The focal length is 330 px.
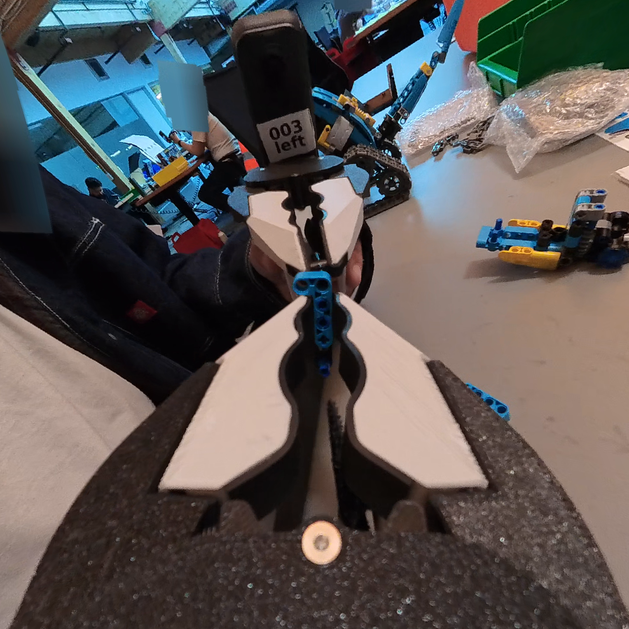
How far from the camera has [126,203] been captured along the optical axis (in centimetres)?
385.0

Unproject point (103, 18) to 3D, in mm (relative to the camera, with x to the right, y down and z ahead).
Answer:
(-3042, -4249, 5170)

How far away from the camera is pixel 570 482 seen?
146 mm

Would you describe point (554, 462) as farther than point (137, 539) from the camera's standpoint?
Yes

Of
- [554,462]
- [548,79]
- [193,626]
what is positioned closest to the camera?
[193,626]

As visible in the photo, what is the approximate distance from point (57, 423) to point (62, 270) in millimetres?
156

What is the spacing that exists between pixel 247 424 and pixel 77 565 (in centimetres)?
3.5

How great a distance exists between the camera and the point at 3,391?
0.262 meters

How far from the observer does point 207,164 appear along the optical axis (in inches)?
145.64

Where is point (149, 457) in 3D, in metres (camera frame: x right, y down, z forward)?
(-0.034, 0.030, 0.069)

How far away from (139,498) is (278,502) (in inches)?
1.12

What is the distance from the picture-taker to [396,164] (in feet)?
1.407

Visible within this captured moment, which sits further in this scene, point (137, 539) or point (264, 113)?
point (264, 113)

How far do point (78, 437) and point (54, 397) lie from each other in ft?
0.127

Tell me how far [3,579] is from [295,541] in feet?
0.983

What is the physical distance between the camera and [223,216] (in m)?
3.887

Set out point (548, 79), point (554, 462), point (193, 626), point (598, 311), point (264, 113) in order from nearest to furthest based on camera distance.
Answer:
point (193, 626) → point (554, 462) → point (598, 311) → point (264, 113) → point (548, 79)

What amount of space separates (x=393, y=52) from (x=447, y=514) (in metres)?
3.283

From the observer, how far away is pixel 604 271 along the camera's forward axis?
0.713ft

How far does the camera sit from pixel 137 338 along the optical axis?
39.8 centimetres

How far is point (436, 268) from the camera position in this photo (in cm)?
31.0

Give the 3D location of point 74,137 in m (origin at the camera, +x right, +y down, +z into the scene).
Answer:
(-3.451, -2.517, 5.074)
